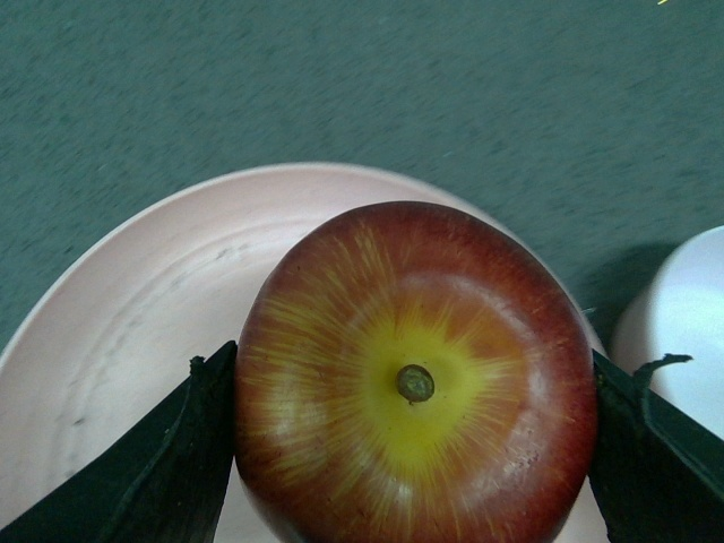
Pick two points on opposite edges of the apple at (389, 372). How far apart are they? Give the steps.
Physical span ~ 6.5 cm
Opposite edges: (235, 372), (592, 372)
Apparent span = 592 - 235 = 357 px
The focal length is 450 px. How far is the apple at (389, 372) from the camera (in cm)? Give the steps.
Distance = focal length * physical span / apparent span = 450 * 6.5 / 357 = 8.2 cm
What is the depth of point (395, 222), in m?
0.086
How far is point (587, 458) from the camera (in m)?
0.079
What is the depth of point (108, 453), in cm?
6.7
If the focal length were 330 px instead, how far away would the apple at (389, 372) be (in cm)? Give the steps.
Distance = focal length * physical span / apparent span = 330 * 6.5 / 357 = 6.0 cm
